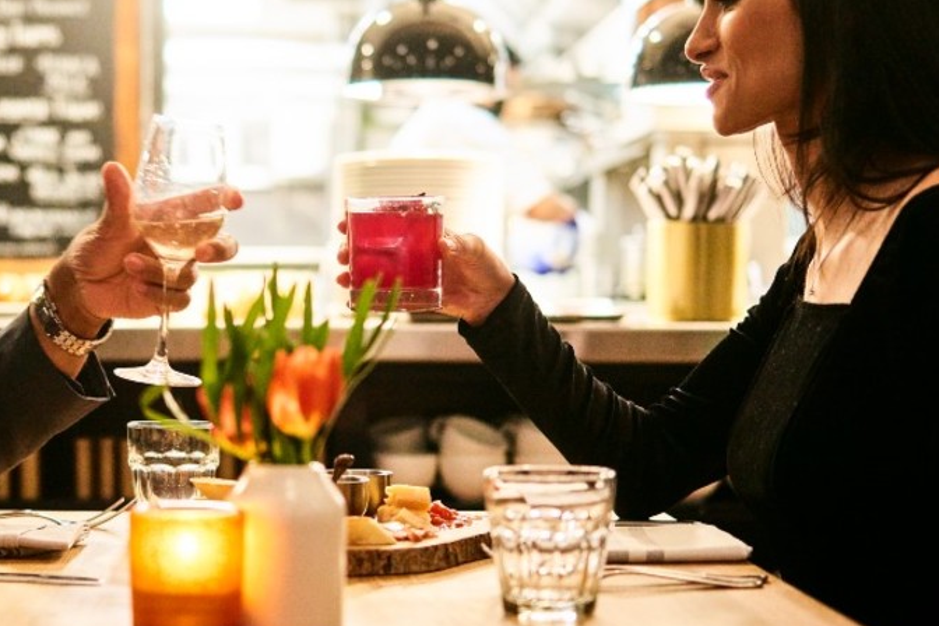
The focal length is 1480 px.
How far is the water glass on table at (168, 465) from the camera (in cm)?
164.6
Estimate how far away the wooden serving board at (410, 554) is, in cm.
141.8
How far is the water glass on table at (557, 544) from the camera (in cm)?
119.4
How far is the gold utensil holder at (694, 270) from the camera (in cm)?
322.3
